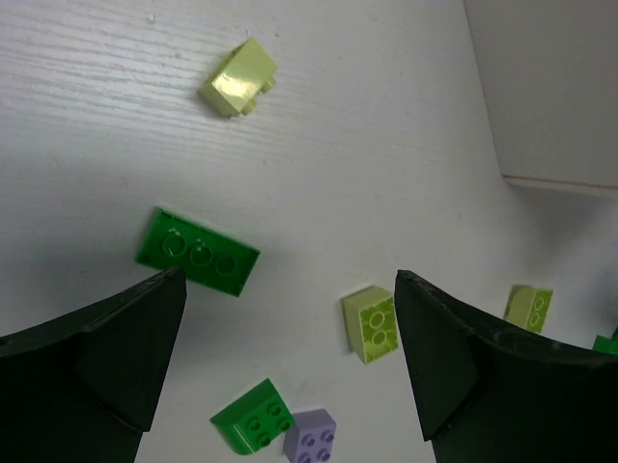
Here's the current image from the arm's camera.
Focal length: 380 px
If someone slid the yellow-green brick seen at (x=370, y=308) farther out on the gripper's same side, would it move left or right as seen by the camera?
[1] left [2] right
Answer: 2
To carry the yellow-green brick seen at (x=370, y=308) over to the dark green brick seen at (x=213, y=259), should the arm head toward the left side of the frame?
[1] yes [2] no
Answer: 1
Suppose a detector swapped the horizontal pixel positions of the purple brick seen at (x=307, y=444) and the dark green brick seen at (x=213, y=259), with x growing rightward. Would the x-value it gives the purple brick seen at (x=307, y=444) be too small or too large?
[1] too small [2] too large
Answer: 1
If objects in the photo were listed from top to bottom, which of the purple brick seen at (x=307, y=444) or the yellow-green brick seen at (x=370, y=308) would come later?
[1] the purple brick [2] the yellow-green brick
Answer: 1
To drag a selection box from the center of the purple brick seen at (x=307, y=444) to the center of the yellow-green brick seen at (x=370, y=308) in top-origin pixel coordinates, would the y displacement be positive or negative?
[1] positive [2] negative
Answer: 2
